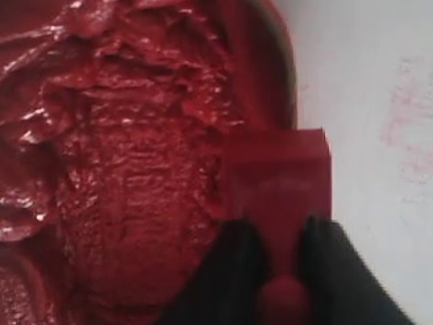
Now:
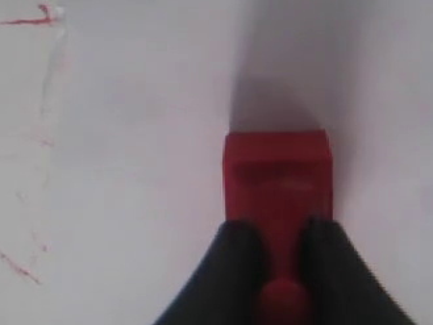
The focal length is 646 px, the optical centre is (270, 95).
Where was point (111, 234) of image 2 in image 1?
out of view
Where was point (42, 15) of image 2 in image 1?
out of view
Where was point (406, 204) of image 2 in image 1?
out of view
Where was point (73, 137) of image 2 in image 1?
out of view
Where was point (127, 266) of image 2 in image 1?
out of view
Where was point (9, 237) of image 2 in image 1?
out of view
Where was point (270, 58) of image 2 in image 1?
out of view
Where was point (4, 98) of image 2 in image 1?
out of view
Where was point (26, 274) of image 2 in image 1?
out of view
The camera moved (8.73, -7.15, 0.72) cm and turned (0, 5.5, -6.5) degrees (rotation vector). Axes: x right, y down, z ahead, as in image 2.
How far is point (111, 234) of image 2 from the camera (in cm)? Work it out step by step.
Same point in image 1: out of view, so can't triangulate
Depth ≈ 14.1 cm
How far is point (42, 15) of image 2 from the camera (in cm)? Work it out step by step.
Same point in image 1: out of view, so can't triangulate
Depth ≈ 12.5 cm
